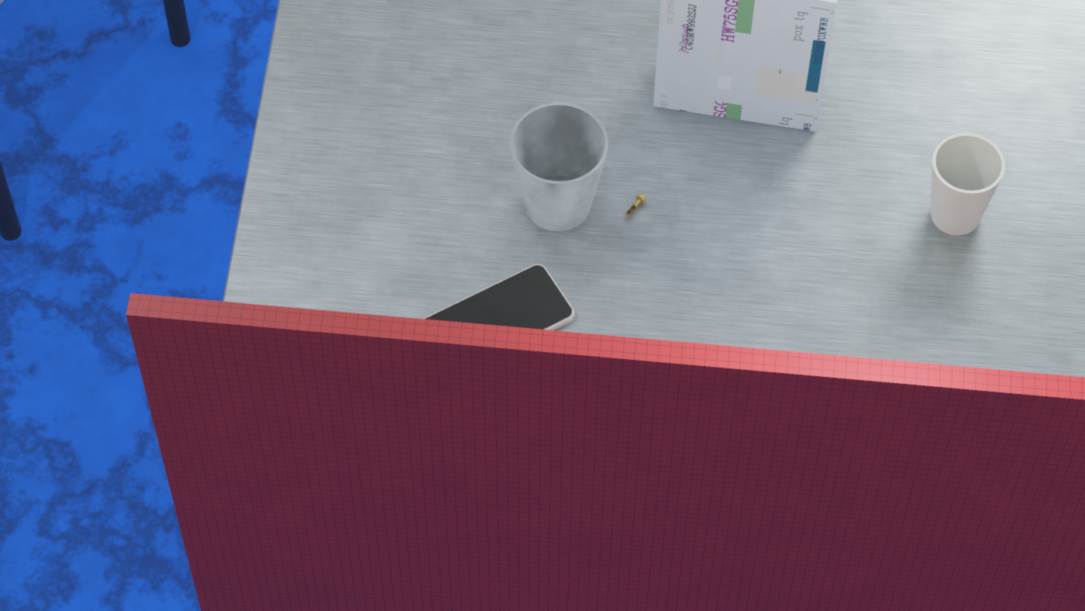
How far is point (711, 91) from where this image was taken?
2.551 m

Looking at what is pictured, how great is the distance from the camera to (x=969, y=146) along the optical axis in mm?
2480

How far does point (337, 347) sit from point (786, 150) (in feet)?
2.092

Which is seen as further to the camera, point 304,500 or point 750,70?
point 750,70

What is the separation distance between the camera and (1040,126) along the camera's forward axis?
2.580 m

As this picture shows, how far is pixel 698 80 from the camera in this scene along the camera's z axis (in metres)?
2.539

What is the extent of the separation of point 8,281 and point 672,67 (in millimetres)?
1306

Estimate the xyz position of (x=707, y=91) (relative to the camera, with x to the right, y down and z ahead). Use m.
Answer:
(0.159, -0.205, 2.551)

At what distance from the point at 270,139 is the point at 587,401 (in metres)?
0.577

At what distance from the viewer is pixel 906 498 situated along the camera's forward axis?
7.295 ft

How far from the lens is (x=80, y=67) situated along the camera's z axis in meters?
3.698

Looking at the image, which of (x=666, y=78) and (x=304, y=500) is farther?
(x=666, y=78)

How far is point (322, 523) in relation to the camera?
237.7 cm

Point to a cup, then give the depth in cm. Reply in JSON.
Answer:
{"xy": [558, 163], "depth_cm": 252.9}

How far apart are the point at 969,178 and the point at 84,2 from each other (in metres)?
1.656

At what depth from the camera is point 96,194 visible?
359.1 centimetres

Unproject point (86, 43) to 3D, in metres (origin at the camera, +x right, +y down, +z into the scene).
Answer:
(-0.638, -0.366, 3.720)
